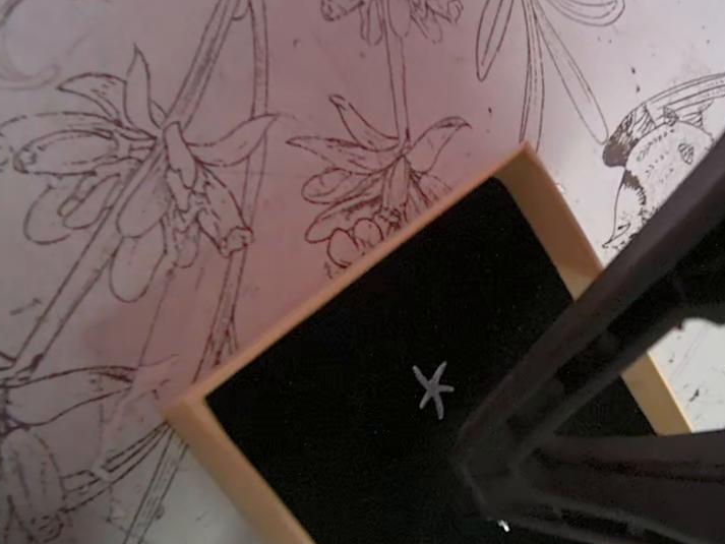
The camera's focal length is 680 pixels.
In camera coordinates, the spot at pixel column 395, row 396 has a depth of 142 millimetres.
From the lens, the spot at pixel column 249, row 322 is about 156 millimetres away.
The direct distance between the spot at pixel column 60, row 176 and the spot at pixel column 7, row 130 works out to 11 millimetres.
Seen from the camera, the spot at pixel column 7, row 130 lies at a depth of 148 millimetres.
